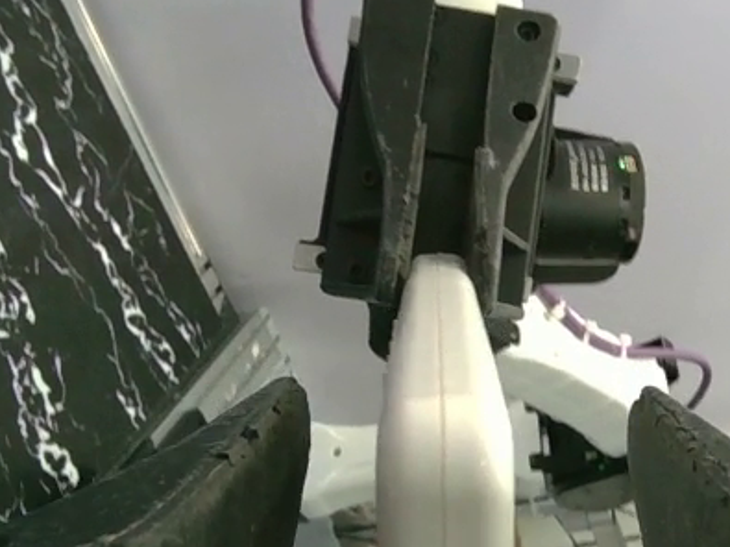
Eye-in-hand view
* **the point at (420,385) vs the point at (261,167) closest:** point at (420,385)
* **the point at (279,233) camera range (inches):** 35.2
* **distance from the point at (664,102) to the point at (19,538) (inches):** 29.0
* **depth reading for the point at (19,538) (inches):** 3.2
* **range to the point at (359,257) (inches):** 9.8
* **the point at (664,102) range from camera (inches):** 28.3
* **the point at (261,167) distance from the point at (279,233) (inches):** 3.0
